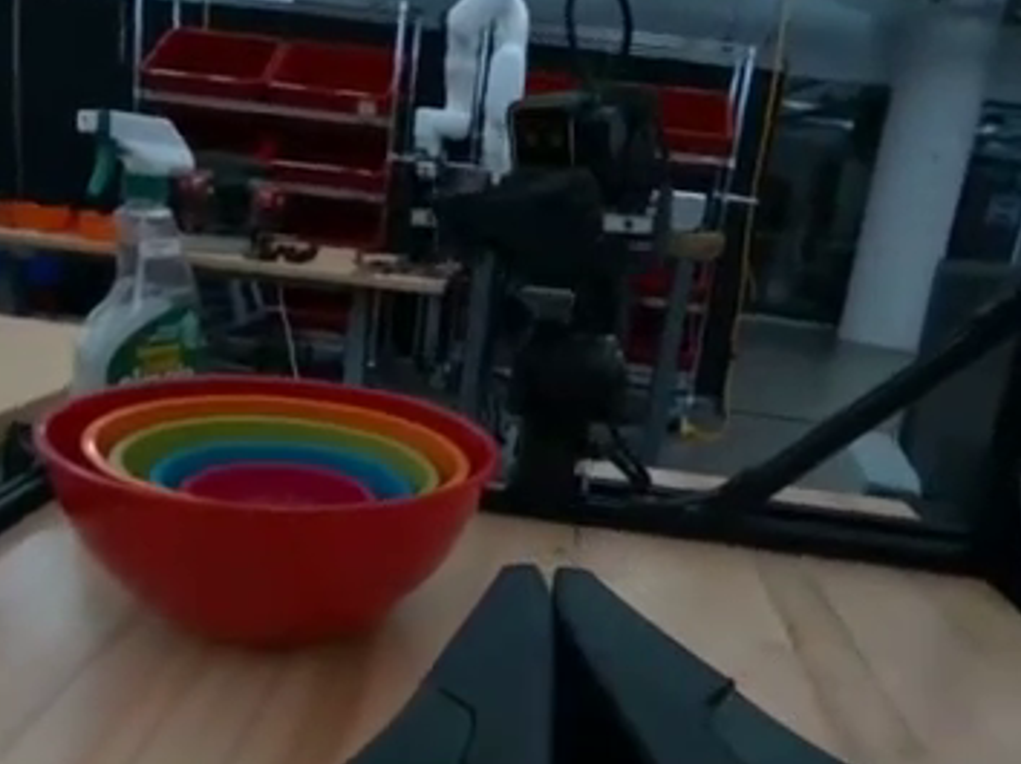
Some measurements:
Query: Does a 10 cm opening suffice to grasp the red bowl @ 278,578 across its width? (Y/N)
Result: N.
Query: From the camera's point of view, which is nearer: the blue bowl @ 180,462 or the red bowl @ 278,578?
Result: The red bowl is closer.
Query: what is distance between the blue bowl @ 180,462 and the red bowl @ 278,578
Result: I'd say 171 mm.
